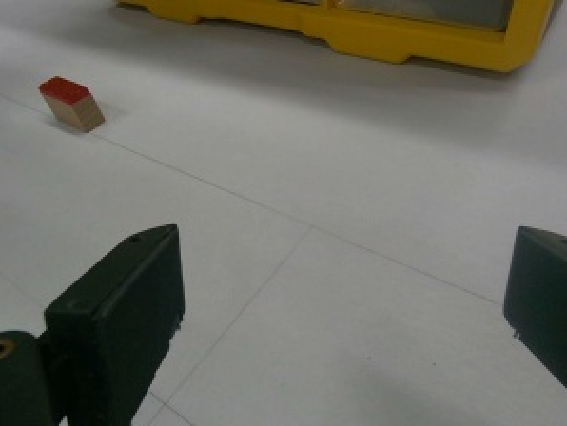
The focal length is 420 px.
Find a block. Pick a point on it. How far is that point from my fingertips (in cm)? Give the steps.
Where the fingertips would meet: at (338, 251), depth ≈ 11.2 cm
Block: at (73, 103), depth ≈ 24.5 cm
Forward = object depth - fingertip depth = 24.5 - 11.2 = 13.3 cm
Right of the fingertips ≈ -14.7 cm
Down from the fingertips ≈ -8.1 cm
Distance = √(forward² + right² + down²) = √(13.3² + (-14.7)² + (-8.1)²) = 21.4 cm
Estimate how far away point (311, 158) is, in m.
0.221
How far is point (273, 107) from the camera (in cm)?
25.7
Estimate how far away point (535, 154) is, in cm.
20.6
